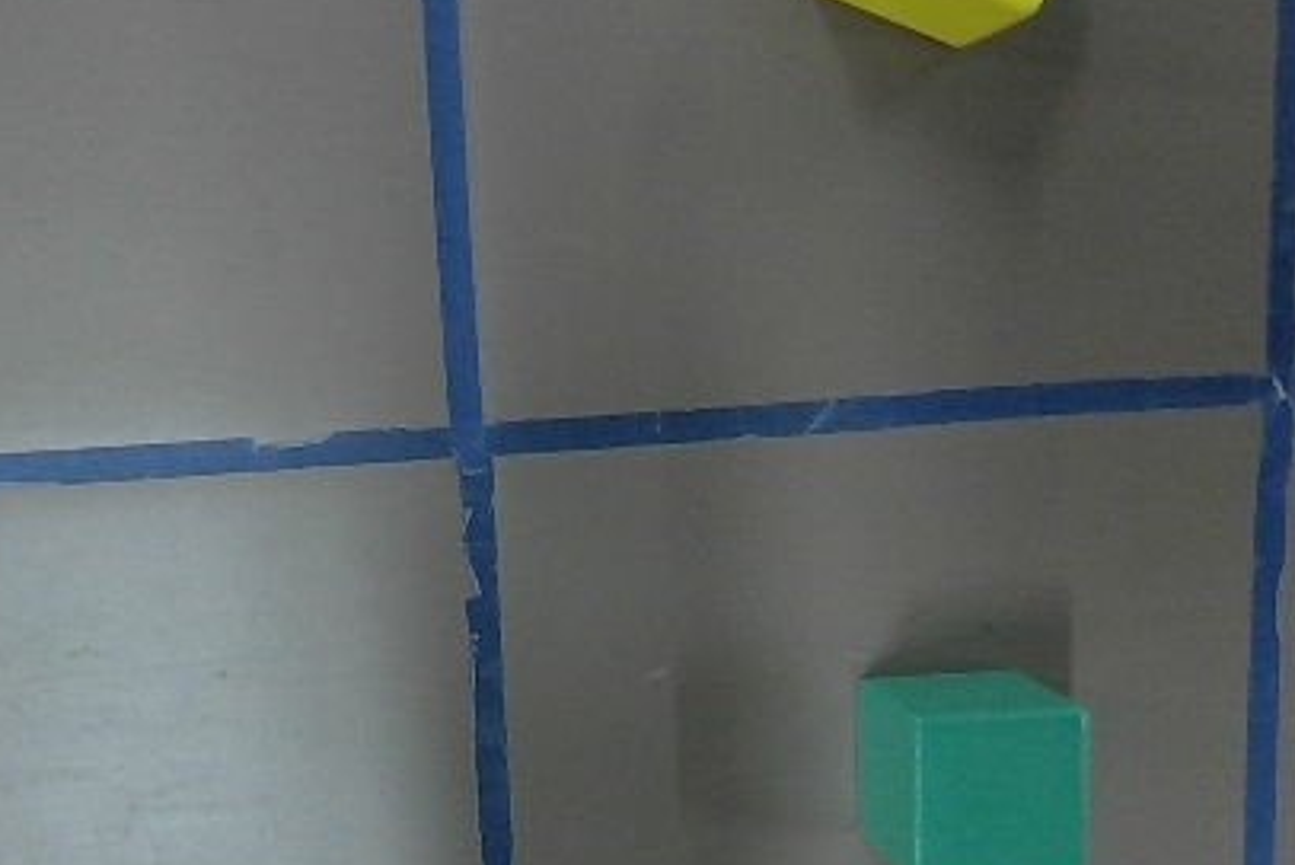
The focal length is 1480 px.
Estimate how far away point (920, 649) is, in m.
0.447
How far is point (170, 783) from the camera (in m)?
0.444
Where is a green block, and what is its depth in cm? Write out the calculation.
Position in the image: (971, 777)
Endpoints: (856, 780), (1089, 780)
Size in the image = 1089 - 856 = 233 px
True size: about 6.5 cm
Depth = focal length * true size / size in the image = 1480 * 6.5 / 233 = 41.3 cm
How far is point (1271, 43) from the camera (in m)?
0.420
